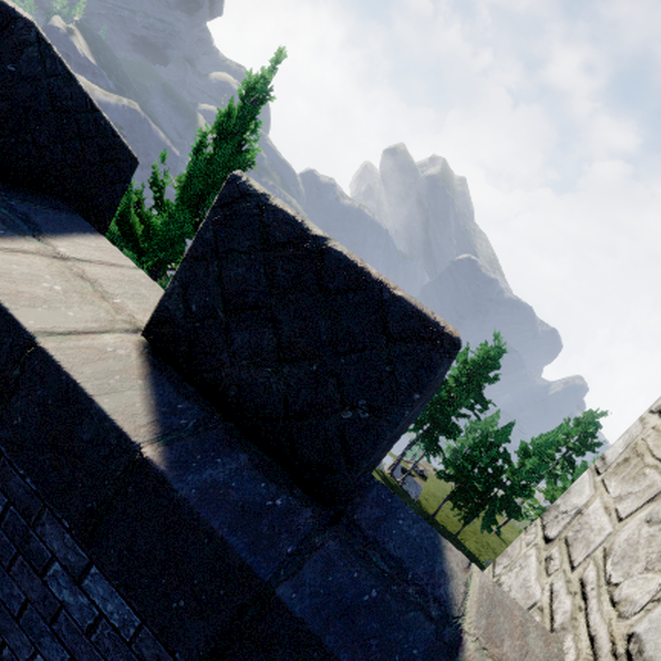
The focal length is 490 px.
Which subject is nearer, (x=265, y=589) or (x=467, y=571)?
(x=265, y=589)

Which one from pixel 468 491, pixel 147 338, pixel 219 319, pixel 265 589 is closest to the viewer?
pixel 265 589

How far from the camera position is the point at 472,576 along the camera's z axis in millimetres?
2502

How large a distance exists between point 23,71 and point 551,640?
430cm

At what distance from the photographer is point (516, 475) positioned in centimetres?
3221

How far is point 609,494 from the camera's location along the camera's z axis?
11.0 feet

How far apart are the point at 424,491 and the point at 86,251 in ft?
136

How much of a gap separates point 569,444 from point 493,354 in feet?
39.2

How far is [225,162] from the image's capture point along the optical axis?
31.7ft

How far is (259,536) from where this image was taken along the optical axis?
177cm

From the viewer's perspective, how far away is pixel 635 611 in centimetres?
217

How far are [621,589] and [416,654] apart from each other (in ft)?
4.17

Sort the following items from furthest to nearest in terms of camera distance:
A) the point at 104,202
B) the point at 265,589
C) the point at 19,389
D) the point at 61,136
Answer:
the point at 104,202
the point at 61,136
the point at 19,389
the point at 265,589

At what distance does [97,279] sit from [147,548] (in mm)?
1671

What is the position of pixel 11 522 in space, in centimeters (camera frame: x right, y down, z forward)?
(-144, 86, 207)

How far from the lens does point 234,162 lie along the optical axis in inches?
384

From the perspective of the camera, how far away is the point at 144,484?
1791 mm

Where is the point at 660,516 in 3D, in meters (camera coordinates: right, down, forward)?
(1.72, 0.98, 2.60)

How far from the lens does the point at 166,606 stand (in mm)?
1770

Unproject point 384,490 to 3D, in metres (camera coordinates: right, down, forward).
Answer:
(0.30, 0.90, 2.72)

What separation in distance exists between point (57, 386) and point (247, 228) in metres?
1.08

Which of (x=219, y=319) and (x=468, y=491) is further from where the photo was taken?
(x=468, y=491)

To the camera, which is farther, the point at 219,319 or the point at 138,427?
the point at 219,319
